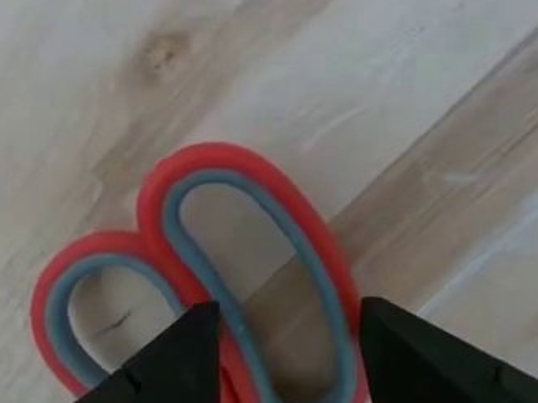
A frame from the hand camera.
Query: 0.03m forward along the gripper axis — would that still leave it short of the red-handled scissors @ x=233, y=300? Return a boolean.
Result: false
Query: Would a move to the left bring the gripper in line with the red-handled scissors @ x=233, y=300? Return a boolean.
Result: true
